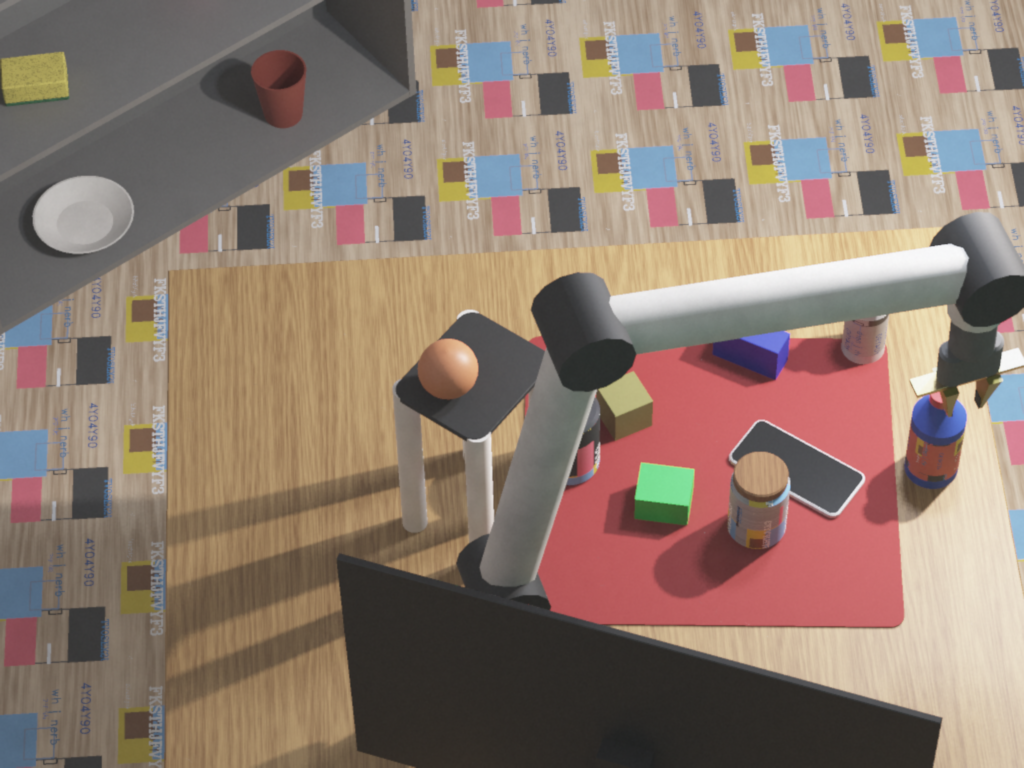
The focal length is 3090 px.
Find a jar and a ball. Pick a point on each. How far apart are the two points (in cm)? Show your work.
Jar: at (758, 500), depth ≈ 355.2 cm
Ball: at (447, 369), depth ≈ 339.0 cm
Offset in the image plane ≈ 38.4 cm
Depth offset = 355.2 - 339.0 = 16.2 cm
Distance = sqrt(offset in the image plane^2 + depth offset^2) = sqrt(38.4^2 + 16.2^2) = 41.7 cm
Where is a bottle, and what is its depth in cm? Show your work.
Pixel: (934, 443)
Edges: (908, 436), (962, 445)
Span in the image = sqrt((962 - 908)^2 + (445 - 436)^2) = 55 px
True span ≈ 6.4 cm
Depth = focal length * true span / span in the image = 3090 * 6.4 / 55 = 359.6 cm
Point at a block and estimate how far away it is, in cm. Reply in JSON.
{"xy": [757, 352], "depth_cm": 375.6}
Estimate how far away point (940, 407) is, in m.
3.582
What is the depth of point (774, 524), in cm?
359.4
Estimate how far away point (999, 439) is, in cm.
455.2
